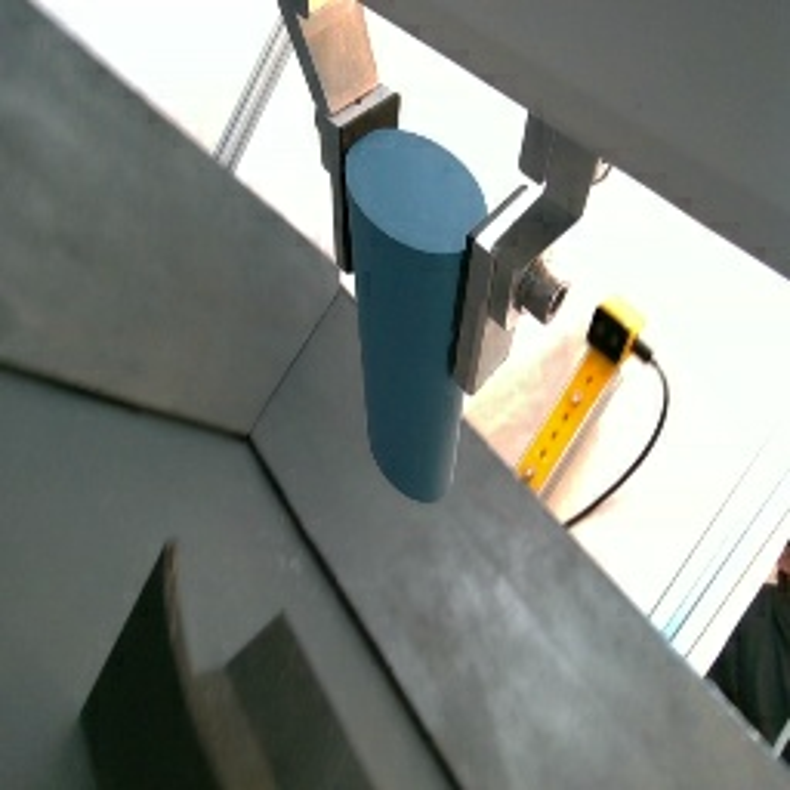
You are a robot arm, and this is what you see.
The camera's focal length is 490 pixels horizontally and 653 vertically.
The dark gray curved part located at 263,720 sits 0.259 meters from the camera.
